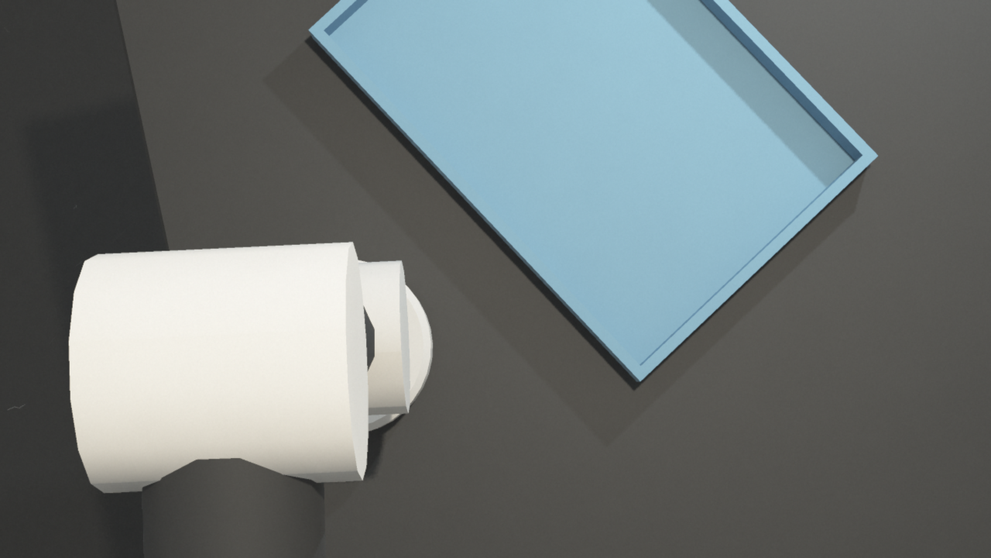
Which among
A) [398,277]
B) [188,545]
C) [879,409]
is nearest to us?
[188,545]

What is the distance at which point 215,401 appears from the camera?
18.31 inches

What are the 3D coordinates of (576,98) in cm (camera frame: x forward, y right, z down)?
(92.4, 4.8, -10.6)

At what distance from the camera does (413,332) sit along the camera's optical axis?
34.72 inches

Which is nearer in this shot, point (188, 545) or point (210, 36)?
point (188, 545)

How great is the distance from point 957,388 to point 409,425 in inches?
12.58

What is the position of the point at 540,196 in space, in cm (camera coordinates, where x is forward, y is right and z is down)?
(92.0, 2.6, -4.8)

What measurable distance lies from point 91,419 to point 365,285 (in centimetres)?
29.7

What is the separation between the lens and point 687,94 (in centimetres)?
92.4

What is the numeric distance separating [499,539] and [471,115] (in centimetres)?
24.7

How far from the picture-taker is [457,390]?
36.00 inches

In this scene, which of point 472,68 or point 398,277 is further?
point 472,68

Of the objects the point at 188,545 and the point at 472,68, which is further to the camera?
the point at 472,68

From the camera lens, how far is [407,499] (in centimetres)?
91.0

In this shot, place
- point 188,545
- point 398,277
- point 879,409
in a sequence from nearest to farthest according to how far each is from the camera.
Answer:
point 188,545 → point 398,277 → point 879,409

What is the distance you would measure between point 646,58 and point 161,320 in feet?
1.69

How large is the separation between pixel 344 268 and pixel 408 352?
33.1cm

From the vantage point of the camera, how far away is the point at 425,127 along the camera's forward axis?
0.92m

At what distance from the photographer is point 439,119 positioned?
923 millimetres

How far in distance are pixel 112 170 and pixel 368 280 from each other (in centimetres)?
114.5

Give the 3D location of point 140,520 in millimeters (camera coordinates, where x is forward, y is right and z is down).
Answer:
(1801, -407, 276)

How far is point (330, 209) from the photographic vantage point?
92.2 centimetres

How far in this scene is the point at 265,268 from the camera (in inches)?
18.91
